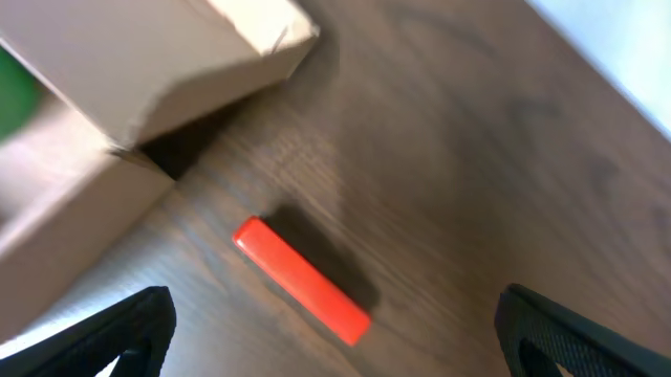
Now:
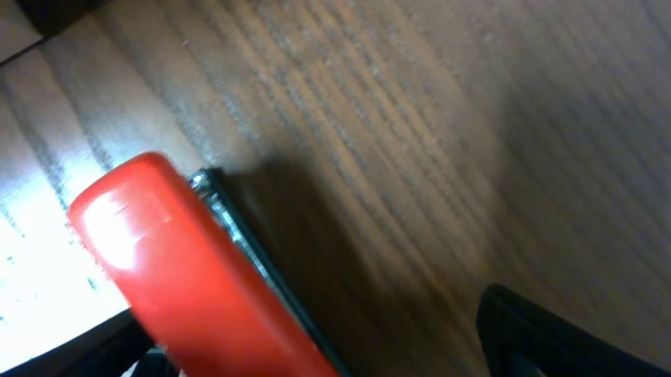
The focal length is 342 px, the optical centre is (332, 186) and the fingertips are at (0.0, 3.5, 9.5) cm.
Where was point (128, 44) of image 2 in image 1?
[209, 175]
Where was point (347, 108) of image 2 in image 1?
[307, 178]
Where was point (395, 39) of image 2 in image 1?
[319, 145]
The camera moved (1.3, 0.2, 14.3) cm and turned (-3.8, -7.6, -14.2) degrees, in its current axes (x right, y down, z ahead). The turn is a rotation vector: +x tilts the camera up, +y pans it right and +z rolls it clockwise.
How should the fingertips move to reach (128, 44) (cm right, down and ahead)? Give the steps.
In image 1: (209, 175)
Lens distortion: small
With the camera's turn undone = (209, 175) rotated by (3.8, 7.6, 14.2) degrees = (266, 130)
Parallax in x = 266 - 128 = 138 px
Pixels from centre = 266 - 332 = -66 px
Depth = (focal length * move right - pixels from centre * move ahead) / parallax = (342 * 1.3 - (-66) * 14.3) / 138 = (444.6 - (-943.8)) / 138 = 1388.4 / 138 = 10.1 cm
Right of the camera = (x - centre x) * depth / focal length = (128 - 332) * 10.1 / 342 = -6.0 cm
Down from the camera = (y - centre y) * depth / focal length = (44 - 186) * 10.1 / 342 = -4.2 cm
From the fingertips = (right, down, depth) - fingertips = (-6.0, -4.2, 10.1) - (0.0, 3.5, 9.5) = (-6.0, -7.7, 0.6) cm
Would the fingertips close on that exact spot? no
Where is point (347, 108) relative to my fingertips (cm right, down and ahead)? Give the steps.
In image 1: (307, 178)
Lens distortion: small
With the camera's turn undone = (307, 178) rotated by (3.8, 7.6, 14.2) degrees = (358, 155)
Parallax in y = 155 - 108 = 47 px
Pixels from centre = 155 - 186 = -31 px
Depth = (focal length * move down - pixels from centre * move ahead) / parallax = (342 * 0.2 - (-31) * 14.3) / 47 = (68.4 - (-443.3)) / 47 = 511.7 / 47 = 10.9 cm
Right of the camera = (x - centre x) * depth / focal length = (347 - 332) * 10.9 / 342 = 0.5 cm
Down from the camera = (y - centre y) * depth / focal length = (108 - 186) * 10.9 / 342 = -2.5 cm
From the fingertips = (right, down, depth) - fingertips = (0.5, -2.5, 10.9) - (0.0, 3.5, 9.5) = (0.5, -6.0, 1.4) cm
Would the fingertips close on that exact spot? no
